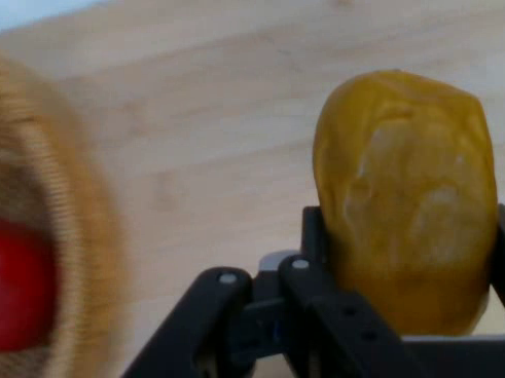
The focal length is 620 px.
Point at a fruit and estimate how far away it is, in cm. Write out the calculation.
Pixel: (404, 169)
Edges: (321, 207), (495, 199)
Apparent size = sqrt((495 - 321)**2 + (207 - 199)**2) = 174 px
Real size ~ 4.4 cm
Distance from the camera = focal length * real size / apparent size = 620 * 4.4 / 174 = 15.7 cm
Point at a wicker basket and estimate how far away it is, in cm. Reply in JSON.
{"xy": [15, 126], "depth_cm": 31.0}
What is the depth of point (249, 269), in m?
0.352
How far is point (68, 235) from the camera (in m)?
0.305
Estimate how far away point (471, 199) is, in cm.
15.3
